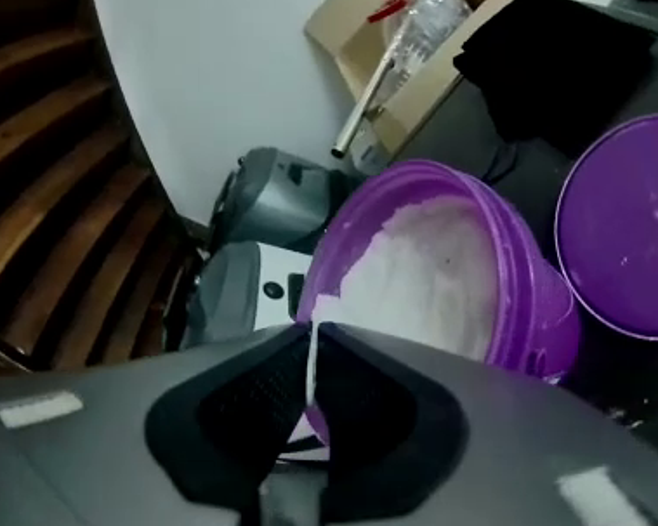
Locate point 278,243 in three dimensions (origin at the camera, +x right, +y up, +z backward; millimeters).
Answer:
(-210, 76, -1088)

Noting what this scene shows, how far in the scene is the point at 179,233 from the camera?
1.774 meters

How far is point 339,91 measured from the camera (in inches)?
45.16

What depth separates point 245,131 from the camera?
126.1cm

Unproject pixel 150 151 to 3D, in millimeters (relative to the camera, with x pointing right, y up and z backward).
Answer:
(-1072, 607, -1269)

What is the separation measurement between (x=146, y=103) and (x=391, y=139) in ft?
4.319

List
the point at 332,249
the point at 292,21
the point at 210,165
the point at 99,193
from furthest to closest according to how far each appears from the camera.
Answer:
the point at 210,165
the point at 99,193
the point at 292,21
the point at 332,249

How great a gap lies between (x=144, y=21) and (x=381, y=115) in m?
1.225

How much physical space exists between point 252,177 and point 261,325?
66.4 centimetres

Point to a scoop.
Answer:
(309, 358)

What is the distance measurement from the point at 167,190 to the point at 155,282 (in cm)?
60.2

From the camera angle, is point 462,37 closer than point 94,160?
Yes

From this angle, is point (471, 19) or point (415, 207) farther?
point (471, 19)

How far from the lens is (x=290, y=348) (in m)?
0.101

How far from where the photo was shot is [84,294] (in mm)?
1035

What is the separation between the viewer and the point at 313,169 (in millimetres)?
1195

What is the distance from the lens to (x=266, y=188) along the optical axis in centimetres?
98.4

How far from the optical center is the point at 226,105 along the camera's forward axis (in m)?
1.126
